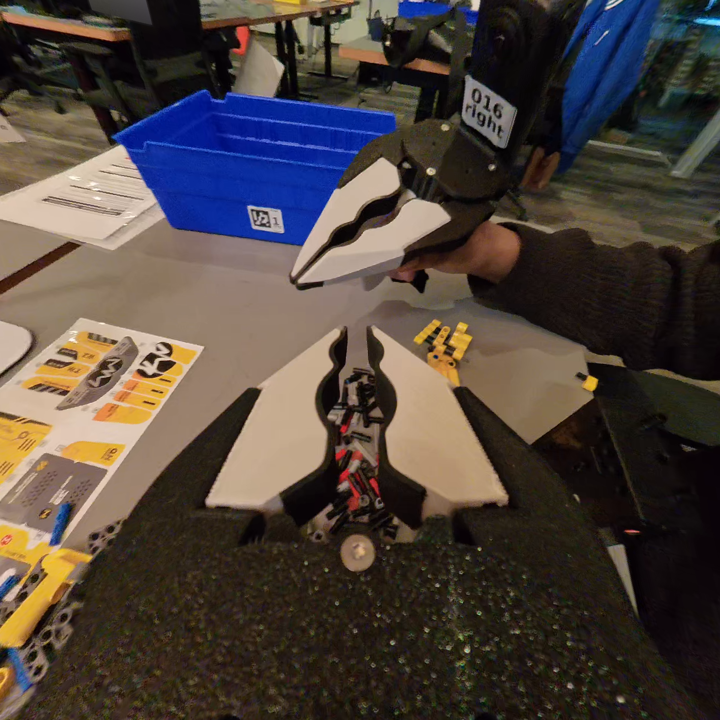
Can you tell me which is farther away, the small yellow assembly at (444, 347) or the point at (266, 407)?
The small yellow assembly at (444, 347).

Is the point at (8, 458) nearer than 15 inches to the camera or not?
Yes.

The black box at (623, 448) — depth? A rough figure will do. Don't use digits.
Five inches.

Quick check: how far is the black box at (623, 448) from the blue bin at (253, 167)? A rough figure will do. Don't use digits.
Fifteen inches.

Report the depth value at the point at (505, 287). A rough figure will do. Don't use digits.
Twelve inches.

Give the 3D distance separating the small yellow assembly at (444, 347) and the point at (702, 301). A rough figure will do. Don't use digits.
Nine inches.

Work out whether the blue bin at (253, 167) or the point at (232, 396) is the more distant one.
The blue bin at (253, 167).

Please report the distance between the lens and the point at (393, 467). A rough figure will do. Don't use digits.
Three inches.

